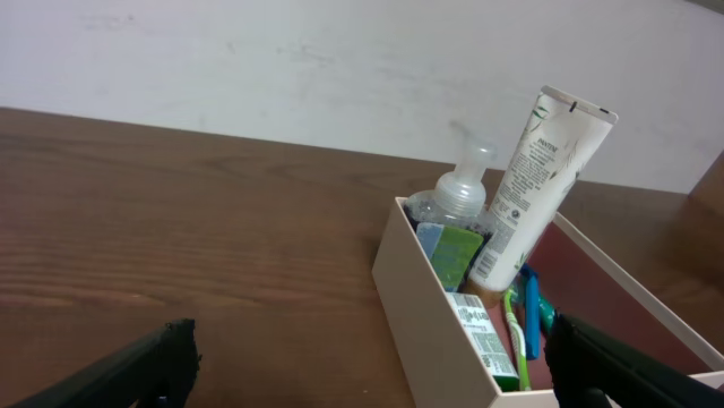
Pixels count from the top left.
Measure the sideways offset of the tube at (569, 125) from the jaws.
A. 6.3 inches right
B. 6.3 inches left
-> A
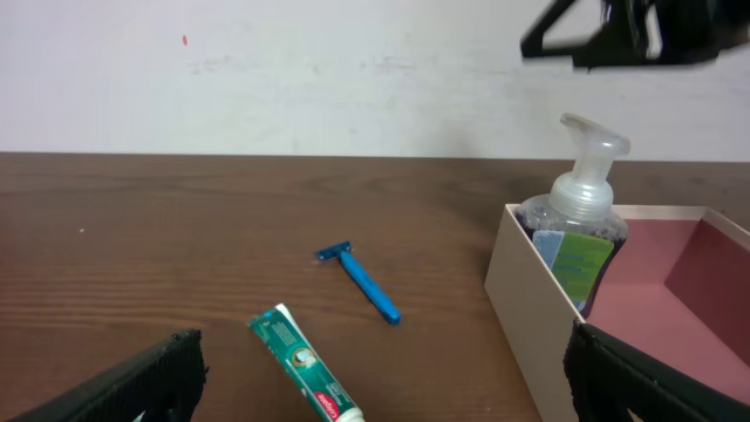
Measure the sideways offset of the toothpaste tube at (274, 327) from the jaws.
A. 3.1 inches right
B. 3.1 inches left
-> B
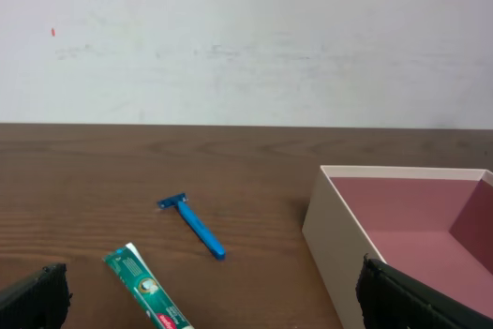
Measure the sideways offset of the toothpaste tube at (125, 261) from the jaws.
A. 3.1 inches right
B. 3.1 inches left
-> B
